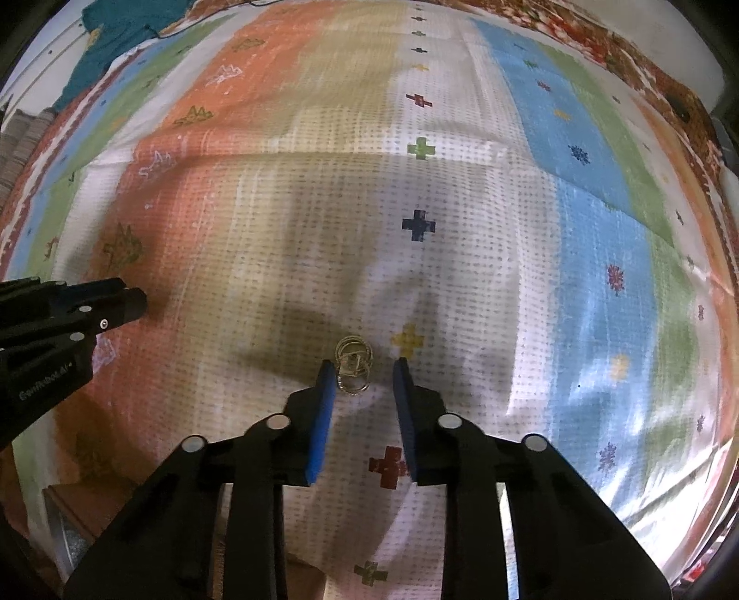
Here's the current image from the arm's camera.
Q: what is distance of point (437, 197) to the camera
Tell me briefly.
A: Looks like 5.6 in.
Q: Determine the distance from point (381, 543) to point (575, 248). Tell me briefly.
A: It comes to 7.4 in.
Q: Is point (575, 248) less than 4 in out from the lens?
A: No.
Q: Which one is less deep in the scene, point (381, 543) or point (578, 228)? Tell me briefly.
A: Going with point (381, 543).
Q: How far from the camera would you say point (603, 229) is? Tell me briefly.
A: The camera is 5.6 in from point (603, 229).
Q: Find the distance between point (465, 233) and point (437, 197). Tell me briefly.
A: Straight line: 1.0 in.
